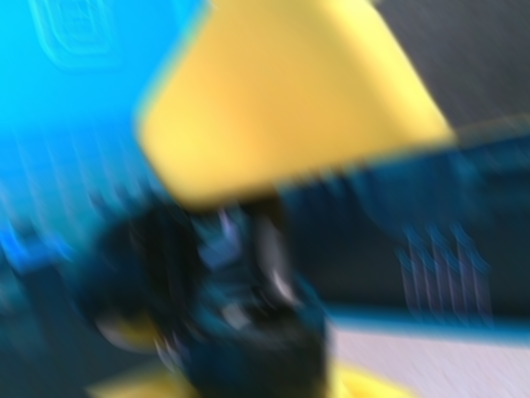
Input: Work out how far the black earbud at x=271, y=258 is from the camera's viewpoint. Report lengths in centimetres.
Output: 7.2 centimeters
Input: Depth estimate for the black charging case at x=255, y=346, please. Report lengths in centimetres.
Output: 6.0 centimeters
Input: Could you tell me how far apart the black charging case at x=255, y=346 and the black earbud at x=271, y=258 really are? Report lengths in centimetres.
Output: 1.6 centimeters
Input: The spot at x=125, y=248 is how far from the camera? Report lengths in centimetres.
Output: 7.0 centimeters
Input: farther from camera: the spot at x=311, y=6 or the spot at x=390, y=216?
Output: The spot at x=390, y=216
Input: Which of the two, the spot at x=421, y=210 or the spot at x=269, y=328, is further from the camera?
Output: The spot at x=421, y=210
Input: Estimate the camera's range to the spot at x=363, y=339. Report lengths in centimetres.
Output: 74.4 centimeters
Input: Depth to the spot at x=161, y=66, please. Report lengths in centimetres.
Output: 77.7 centimeters
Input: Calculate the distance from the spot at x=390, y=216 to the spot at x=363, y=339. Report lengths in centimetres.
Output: 19.8 centimeters
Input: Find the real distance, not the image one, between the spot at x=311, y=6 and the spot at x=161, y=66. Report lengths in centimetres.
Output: 76.2 centimeters
